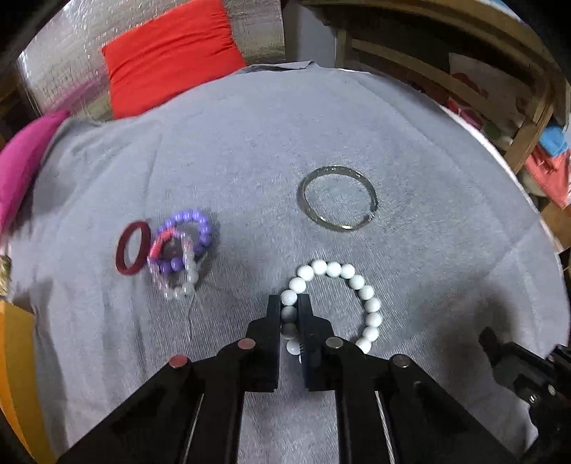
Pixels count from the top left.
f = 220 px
What's the depth of the point at column 223, row 249 in this frame?
(1) 60.4 centimetres (2) 30.4 centimetres (3) 119.9 centimetres (4) 15.3 centimetres
(4) 15.3 centimetres
Measure how far the point at column 238, row 113 and the point at column 316, row 371 are from each other.
(1) 29.8 centimetres (2) 54.0 centimetres (3) 16.5 centimetres (4) 97.9 centimetres
(1) 29.8 centimetres
Where along the depth axis is the point at column 187, row 198, counting from the camera?
(1) 18.2 centimetres (2) 5.0 centimetres (3) 2.7 centimetres (4) 9.6 centimetres
(1) 18.2 centimetres
Camera-wise, the point at column 400, row 251 or the point at column 316, row 371, which is closer?
(1) the point at column 400, row 251 (2) the point at column 316, row 371
(2) the point at column 316, row 371
